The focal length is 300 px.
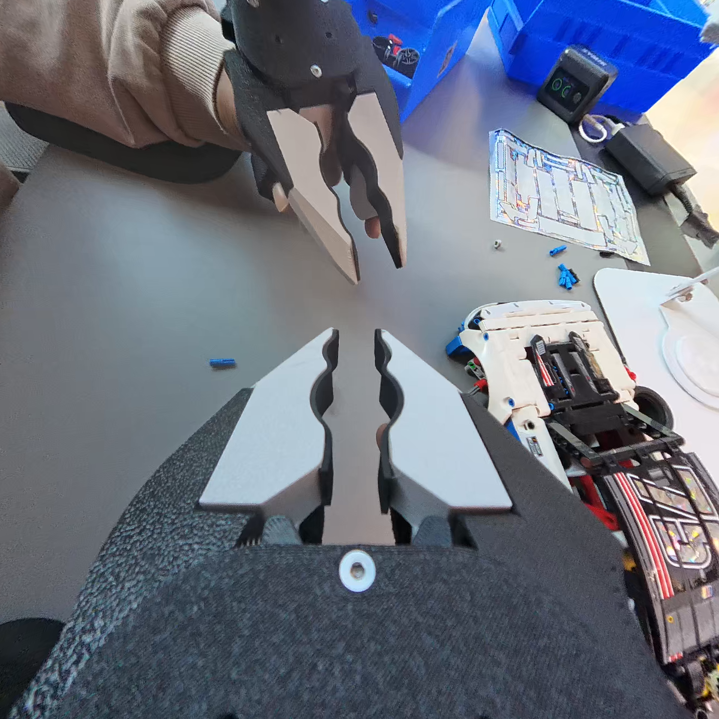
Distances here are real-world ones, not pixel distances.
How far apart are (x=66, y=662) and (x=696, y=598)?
0.242 meters

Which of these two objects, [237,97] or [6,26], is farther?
[6,26]

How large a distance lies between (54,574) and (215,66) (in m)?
0.313

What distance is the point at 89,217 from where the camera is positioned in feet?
0.773

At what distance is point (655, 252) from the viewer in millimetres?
365

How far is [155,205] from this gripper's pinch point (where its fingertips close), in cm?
22.7

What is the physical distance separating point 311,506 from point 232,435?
27 millimetres

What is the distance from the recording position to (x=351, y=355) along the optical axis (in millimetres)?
235

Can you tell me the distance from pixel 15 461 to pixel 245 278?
17.5 cm

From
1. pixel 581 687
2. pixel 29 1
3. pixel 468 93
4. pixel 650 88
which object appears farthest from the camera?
pixel 650 88

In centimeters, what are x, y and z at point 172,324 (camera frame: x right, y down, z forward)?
(-13.4, -2.5, 21.6)

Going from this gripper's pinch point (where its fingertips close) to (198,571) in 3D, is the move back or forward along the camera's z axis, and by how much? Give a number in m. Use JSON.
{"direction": "back", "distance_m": 0.103}

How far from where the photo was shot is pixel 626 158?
416mm

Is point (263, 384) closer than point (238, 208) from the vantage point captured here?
Yes

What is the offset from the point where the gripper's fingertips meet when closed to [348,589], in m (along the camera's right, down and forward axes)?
(-0.002, 0.051, -0.105)

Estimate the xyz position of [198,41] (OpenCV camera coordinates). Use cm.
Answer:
(-10.7, -21.1, 20.0)

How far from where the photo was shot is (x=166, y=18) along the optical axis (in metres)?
0.200

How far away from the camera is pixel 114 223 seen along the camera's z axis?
23.8 centimetres

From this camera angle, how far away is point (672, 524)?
0.155 m

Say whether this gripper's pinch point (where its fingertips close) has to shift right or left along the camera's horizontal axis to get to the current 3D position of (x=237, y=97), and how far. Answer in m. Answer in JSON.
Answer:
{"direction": "left", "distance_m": 0.065}

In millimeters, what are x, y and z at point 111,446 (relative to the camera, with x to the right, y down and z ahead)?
(-148, 52, 180)

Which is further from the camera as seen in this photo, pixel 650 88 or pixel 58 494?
pixel 650 88

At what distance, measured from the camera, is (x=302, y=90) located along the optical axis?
0.561ft

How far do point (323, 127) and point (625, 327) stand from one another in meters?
0.328

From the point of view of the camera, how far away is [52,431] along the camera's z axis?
6.99 inches

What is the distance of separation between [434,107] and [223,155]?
28.7cm

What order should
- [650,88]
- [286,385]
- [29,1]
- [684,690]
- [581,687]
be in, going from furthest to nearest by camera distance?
[650,88] → [29,1] → [684,690] → [286,385] → [581,687]
